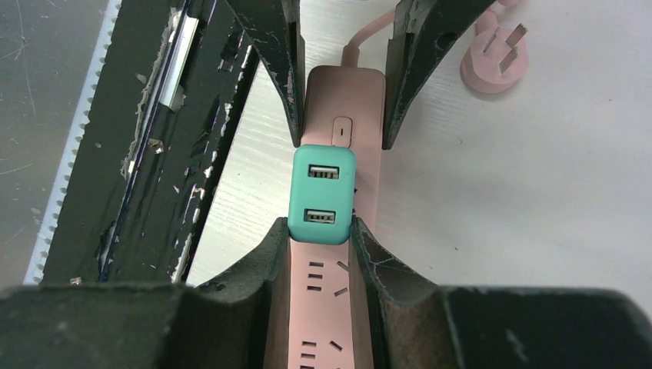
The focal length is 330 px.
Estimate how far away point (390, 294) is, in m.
0.065
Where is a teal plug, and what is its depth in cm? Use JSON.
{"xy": [320, 215], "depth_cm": 13.3}
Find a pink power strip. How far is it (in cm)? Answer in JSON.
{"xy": [345, 105], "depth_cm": 18.1}
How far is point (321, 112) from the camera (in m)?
0.181
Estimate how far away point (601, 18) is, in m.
0.204
